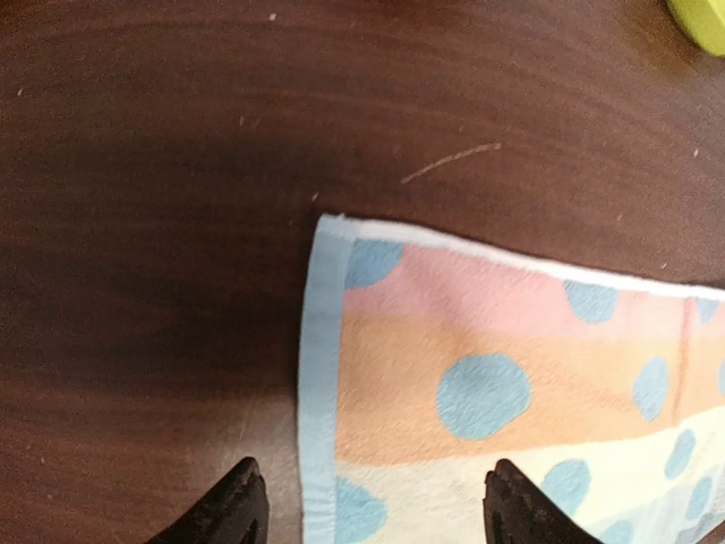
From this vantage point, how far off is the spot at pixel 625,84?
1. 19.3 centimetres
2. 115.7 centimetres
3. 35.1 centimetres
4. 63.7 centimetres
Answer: 1. 19.3 centimetres
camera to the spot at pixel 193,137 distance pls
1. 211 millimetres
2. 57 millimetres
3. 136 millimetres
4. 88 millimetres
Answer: 3. 136 millimetres
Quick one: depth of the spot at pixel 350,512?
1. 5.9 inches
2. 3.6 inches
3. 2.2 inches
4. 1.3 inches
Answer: 1. 5.9 inches
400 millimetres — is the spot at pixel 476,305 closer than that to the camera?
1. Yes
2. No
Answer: 1. Yes
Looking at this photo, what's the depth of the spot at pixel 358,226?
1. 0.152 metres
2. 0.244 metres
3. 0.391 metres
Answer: 1. 0.152 metres
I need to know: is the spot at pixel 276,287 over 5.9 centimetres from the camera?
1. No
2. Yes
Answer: 2. Yes
